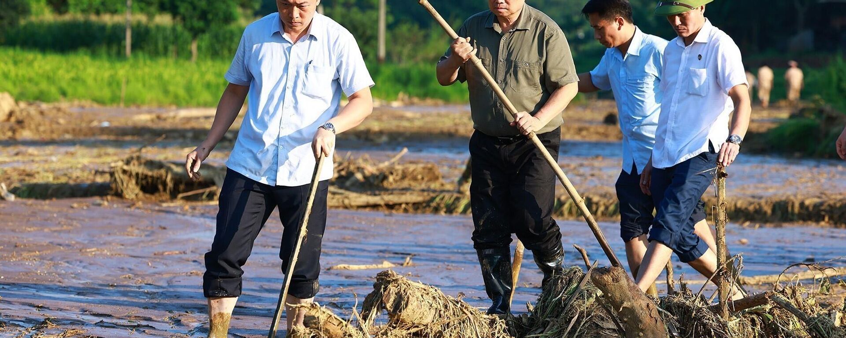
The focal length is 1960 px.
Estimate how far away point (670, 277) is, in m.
8.953
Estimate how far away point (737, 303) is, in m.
8.031
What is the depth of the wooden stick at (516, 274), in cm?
976.6
